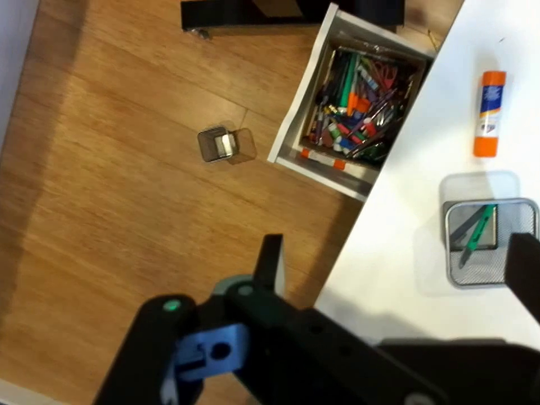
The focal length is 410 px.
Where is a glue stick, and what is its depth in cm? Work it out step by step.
Pixel: (490, 114)
Edges: (484, 157), (494, 71)
Size in pixels = sqrt((494 - 484)^2 + (157 - 71)^2) = 87 px
Real size: about 10.6 cm
Distance = focal length * real size / size in pixels = 410 * 10.6 / 87 = 50.0 cm
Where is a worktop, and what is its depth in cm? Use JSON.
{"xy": [437, 140], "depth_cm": 54.9}
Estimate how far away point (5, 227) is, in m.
1.503
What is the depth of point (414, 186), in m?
0.565
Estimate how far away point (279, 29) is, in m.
1.265
